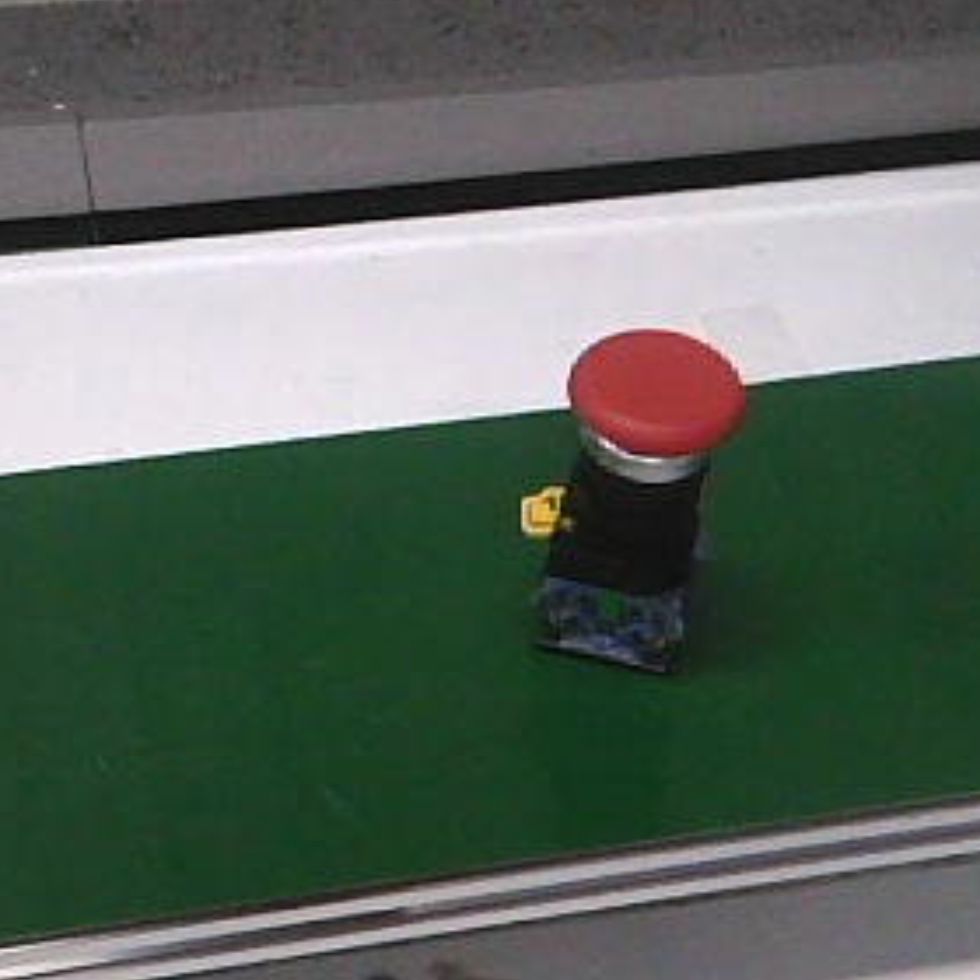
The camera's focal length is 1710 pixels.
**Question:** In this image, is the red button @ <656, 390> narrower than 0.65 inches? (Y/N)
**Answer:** N

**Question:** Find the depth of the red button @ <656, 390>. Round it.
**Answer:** around 36 centimetres

